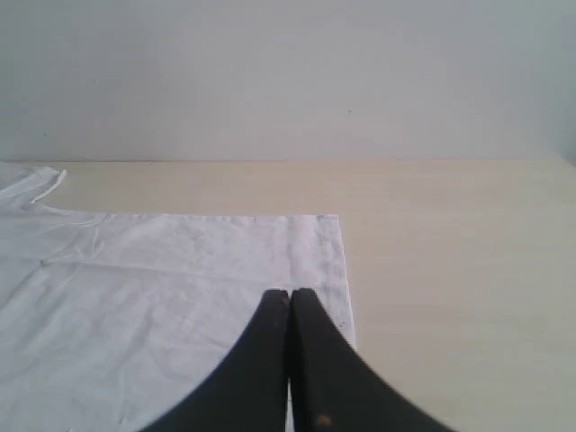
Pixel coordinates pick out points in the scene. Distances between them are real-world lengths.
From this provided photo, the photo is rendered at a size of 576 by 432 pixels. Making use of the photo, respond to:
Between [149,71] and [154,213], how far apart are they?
193mm

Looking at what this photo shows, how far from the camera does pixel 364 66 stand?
58.1cm

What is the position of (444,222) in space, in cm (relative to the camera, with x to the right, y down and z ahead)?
(18.4, 2.7, 52.1)

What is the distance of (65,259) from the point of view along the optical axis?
45.6 cm

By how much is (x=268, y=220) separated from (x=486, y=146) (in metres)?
0.35

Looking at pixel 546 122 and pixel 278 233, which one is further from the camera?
pixel 546 122

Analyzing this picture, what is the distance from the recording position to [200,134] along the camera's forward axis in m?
0.65

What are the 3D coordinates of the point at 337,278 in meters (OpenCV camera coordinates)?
(0.049, 0.077, 0.434)

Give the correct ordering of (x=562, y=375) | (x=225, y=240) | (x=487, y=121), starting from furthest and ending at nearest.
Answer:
(x=487, y=121) > (x=225, y=240) > (x=562, y=375)

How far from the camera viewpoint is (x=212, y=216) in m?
0.54

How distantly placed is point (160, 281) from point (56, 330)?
0.304ft

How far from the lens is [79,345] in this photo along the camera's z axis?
355 millimetres

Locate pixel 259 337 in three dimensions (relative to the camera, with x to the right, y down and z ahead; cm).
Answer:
(-0.5, 2.8, 9.0)

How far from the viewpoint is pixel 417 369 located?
0.34 meters

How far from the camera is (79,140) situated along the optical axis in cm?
66.0

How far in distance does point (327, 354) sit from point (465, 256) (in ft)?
1.38

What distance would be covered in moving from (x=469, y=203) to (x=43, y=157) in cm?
61.4

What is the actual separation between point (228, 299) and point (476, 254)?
262mm

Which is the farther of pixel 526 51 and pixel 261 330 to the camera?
pixel 526 51

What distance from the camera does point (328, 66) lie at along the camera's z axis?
1.907 feet

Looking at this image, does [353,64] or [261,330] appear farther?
[353,64]

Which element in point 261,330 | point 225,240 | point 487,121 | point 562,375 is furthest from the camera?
point 487,121

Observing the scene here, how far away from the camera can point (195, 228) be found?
51.5cm
